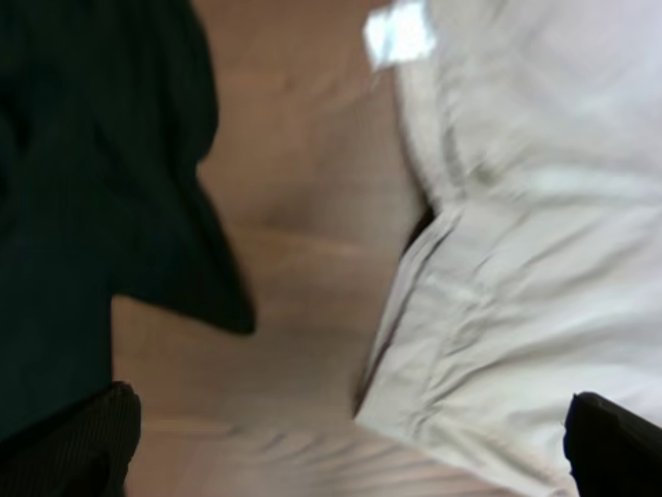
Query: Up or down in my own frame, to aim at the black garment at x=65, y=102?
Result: That's a move up.
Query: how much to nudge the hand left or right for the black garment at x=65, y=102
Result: It comes to 20.8 cm left.
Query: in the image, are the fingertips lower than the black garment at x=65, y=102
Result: Yes.
